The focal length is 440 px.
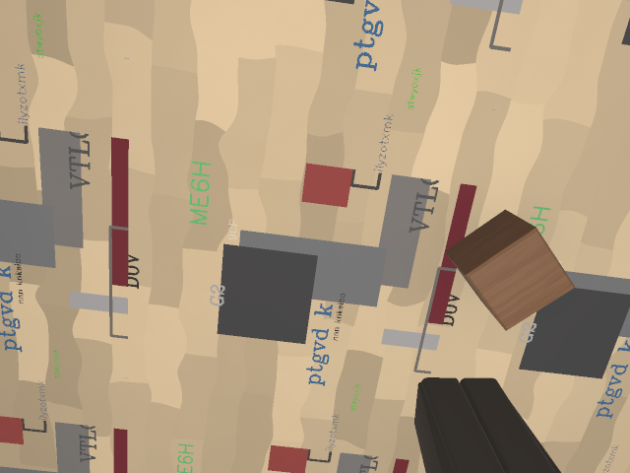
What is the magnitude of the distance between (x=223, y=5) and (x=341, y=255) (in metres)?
0.139

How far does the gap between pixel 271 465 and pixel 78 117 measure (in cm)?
24.0

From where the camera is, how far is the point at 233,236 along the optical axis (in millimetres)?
241

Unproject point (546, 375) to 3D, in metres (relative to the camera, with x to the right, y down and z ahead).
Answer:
(0.142, 0.086, 0.268)

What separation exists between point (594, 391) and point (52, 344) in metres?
0.333

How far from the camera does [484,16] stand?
0.208 meters

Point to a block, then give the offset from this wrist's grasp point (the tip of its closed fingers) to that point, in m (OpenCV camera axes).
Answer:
(510, 268), offset (0.062, -0.021, 0.113)

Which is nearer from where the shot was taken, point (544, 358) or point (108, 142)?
point (108, 142)

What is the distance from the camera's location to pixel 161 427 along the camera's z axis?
27.9cm

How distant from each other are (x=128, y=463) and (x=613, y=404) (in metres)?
0.315

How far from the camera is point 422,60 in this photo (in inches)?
8.41

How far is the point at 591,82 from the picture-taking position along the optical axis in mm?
216

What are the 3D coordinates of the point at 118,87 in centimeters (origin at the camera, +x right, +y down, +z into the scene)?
(-9.8, -7.4, 21.7)

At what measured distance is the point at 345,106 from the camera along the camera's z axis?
22.0cm

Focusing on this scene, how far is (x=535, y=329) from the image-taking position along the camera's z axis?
0.846 ft

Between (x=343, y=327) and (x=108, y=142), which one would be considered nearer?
(x=108, y=142)

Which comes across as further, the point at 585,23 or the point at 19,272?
the point at 19,272

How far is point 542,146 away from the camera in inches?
8.89
